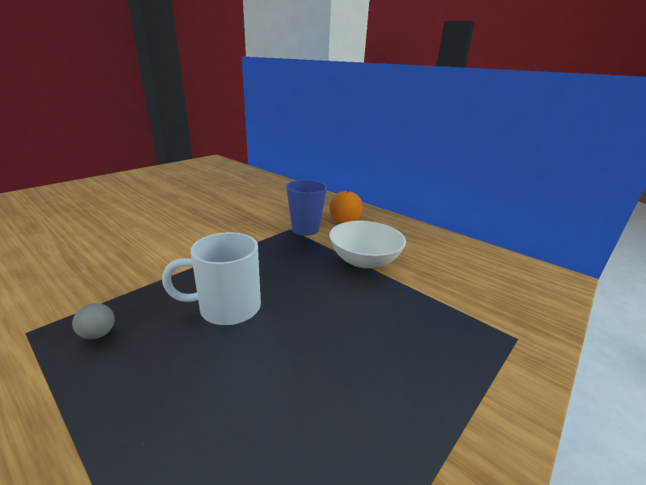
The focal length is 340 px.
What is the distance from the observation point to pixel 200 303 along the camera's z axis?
42.2 cm

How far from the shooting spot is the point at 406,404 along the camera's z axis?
33.4 cm

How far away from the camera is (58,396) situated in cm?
32.5

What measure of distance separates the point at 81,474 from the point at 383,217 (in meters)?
0.614

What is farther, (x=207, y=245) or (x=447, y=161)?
(x=447, y=161)

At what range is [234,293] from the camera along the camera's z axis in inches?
15.85

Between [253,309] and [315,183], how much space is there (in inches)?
12.05

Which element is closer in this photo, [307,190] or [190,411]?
[190,411]

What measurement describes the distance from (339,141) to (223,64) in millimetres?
1850

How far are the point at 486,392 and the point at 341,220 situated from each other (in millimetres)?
406

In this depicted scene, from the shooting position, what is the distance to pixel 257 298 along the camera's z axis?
43.7 cm

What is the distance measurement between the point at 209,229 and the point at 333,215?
241 millimetres

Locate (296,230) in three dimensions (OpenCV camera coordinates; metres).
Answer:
(-0.049, -0.022, 0.644)

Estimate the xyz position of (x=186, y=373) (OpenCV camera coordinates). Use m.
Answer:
(-0.142, 0.136, 0.354)

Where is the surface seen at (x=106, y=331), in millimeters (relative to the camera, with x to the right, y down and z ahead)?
(-244, 100, 385)

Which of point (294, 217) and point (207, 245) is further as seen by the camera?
point (294, 217)

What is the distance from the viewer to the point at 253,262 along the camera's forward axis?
1.340 ft

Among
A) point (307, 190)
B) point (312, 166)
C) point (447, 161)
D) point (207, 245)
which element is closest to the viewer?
point (207, 245)

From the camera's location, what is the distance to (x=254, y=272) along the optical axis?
0.416 m

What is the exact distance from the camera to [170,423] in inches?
12.06

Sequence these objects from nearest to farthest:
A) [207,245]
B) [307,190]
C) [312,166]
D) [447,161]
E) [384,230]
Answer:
[207,245]
[384,230]
[307,190]
[447,161]
[312,166]

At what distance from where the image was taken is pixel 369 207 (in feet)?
2.579

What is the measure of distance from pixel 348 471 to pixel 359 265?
294mm
